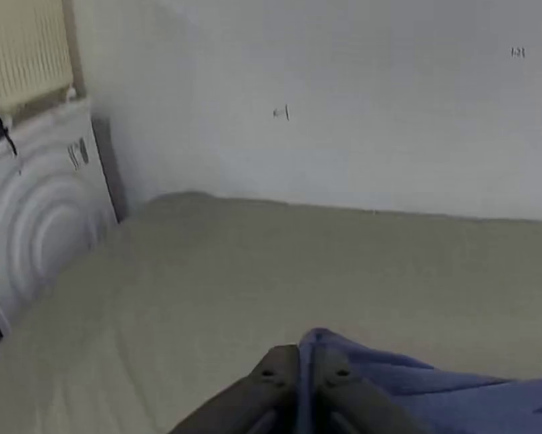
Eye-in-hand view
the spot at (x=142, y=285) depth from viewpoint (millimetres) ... 818
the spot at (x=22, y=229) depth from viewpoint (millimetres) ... 854
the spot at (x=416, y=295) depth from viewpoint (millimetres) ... 724
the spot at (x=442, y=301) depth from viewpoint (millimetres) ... 695
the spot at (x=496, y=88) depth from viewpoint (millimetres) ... 824
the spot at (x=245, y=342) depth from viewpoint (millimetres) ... 661
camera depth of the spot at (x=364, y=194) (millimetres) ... 1084
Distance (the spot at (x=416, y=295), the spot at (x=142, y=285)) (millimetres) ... 590
